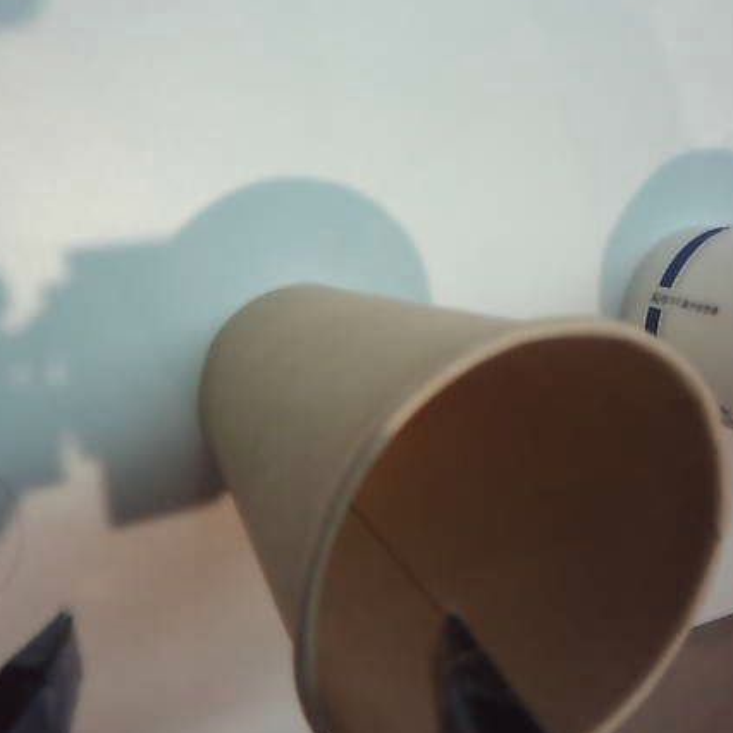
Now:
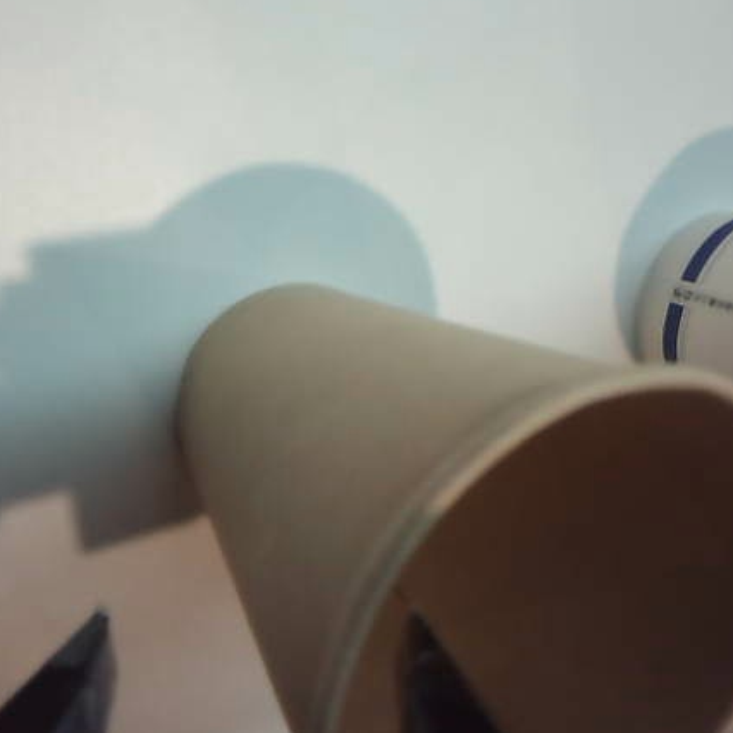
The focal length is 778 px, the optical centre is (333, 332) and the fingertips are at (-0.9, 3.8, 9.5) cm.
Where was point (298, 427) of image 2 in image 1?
[295, 387]
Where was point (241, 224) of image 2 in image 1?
[252, 233]
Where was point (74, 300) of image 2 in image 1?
[105, 300]
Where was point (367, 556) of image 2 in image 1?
[333, 476]
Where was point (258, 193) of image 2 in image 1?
[267, 205]
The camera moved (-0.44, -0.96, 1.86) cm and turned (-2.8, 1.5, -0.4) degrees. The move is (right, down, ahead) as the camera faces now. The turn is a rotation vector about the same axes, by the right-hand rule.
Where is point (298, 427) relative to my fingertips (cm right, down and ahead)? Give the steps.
Same point in image 1: (295, 387)
Lens distortion: small
With the camera's turn undone = (295, 387) rotated by (2.8, -1.5, 0.4) degrees = (274, 349)
Shift in y = 349 − 427 = -78 px
Pixels from centre = 349 − 332 = 17 px
Depth = (focal length × move down − pixels from centre × move ahead) / shift = (778 × (-0.96) − 17 × 1.86) / (-78) = (-746.88 − 31.62) / (-78) = -778.5 / (-78) = 10.0 cm
Right of the camera = (x − centre x) × depth / focal length = (298 − 333) × 10.0 / 778 = -0.4 cm
Down from the camera = (y − centre y) × depth / focal length = (427 − 332) × 10.0 / 778 = 1.2 cm
From the fingertips = (right, down, depth) − fingertips = (-0.4, 1.2, 10.0) − (-0.9, 3.8, 9.5) = (0.5, -2.6, 0.5) cm
Between the fingers? no
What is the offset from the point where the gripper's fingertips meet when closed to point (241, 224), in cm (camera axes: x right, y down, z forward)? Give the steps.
Same point in image 1: (252, 233)
Lens distortion: small
With the camera's turn undone = (252, 233) rotated by (2.8, -1.5, 0.4) degrees = (231, 193)
Shift in y = 193 − 224 = -31 px
Pixels from centre = 193 − 332 = -139 px
Depth = (focal length × move down − pixels from centre × move ahead) / shift = (778 × (-0.96) − (-139) × 1.86) / (-31) = (-746.88 − (-258.54)) / (-31) = -488.34 / (-31) = 15.8 cm
Right of the camera = (x − centre x) × depth / focal length = (241 − 333) × 15.8 / 778 = -1.9 cm
Down from the camera = (y − centre y) × depth / focal length = (224 − 332) × 15.8 / 778 = -2.2 cm
From the fingertips = (right, down, depth) − fingertips = (-1.9, -2.2, 15.8) − (-0.9, 3.8, 9.5) = (-1.0, -6.0, 6.3) cm
Between the fingers? no
